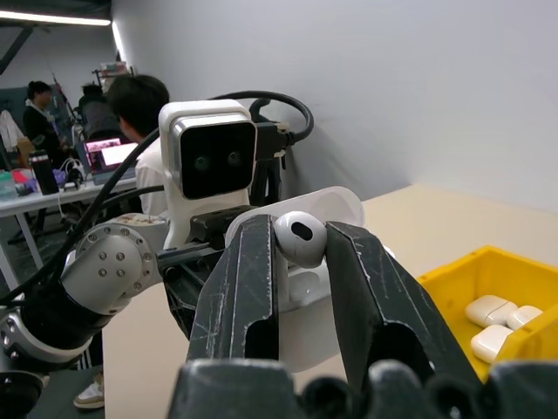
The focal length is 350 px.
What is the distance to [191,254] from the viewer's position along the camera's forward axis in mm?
186

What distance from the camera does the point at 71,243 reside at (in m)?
0.23

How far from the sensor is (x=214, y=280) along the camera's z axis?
0.218 ft

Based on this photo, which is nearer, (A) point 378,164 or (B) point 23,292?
(B) point 23,292

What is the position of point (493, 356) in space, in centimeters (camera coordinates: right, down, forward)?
(20.2, 13.5, 31.1)

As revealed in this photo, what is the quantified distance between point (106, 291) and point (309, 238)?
0.723 feet

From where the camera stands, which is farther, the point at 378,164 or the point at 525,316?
the point at 378,164

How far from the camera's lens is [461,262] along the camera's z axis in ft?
1.27

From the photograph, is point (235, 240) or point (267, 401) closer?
point (267, 401)

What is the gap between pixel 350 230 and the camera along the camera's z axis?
0.09 meters

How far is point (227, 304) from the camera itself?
61 mm

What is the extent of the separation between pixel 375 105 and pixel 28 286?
0.85 metres

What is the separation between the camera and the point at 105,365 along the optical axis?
398mm

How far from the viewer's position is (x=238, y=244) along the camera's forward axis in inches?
3.02

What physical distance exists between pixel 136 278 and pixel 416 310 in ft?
0.79

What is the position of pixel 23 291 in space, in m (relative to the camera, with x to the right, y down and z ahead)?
(-0.191, 0.063, 0.258)

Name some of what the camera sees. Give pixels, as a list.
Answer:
- desk (77,195)

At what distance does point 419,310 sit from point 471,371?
0.01 m
